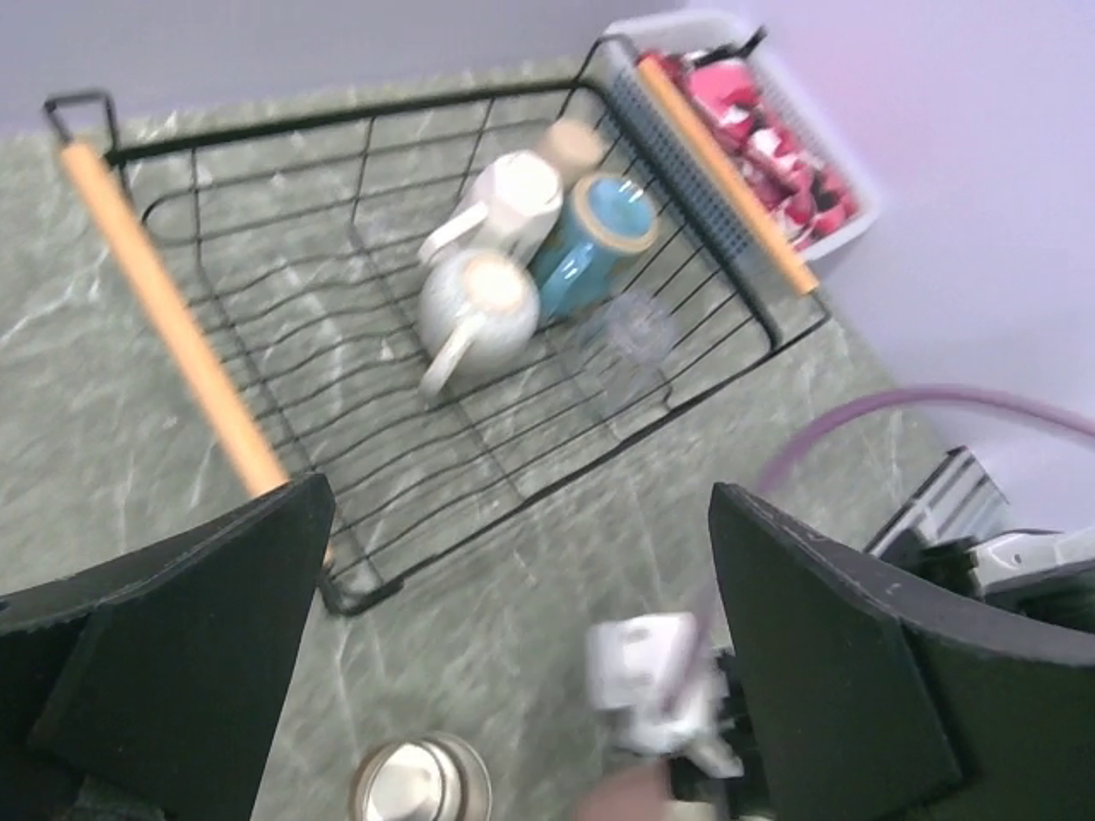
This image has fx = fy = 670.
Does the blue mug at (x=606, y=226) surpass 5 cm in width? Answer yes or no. Yes.
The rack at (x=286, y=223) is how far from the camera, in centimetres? 59.7 cm.
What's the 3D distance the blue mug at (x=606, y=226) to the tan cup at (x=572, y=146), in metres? 0.094 m.
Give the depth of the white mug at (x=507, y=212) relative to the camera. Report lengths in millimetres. 544 mm.
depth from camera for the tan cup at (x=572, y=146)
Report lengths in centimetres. 59.7 cm.
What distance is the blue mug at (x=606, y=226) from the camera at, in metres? 0.560 m.
